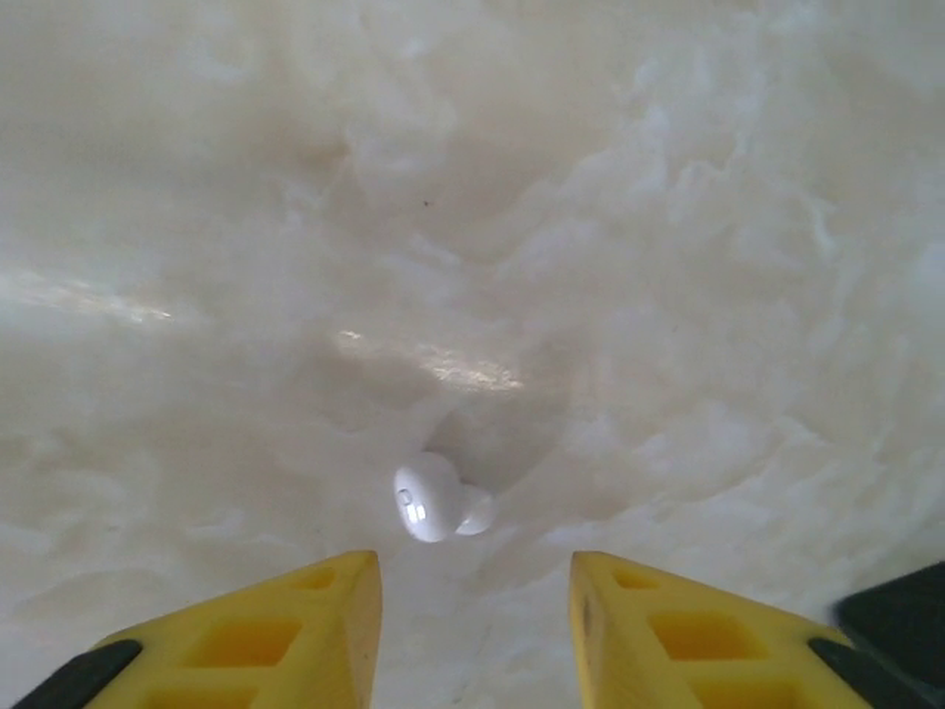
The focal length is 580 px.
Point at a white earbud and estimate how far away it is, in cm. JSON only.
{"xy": [437, 505], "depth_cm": 14.8}
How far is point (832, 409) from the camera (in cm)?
18.4
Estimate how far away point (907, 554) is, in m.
0.20
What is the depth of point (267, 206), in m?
0.13
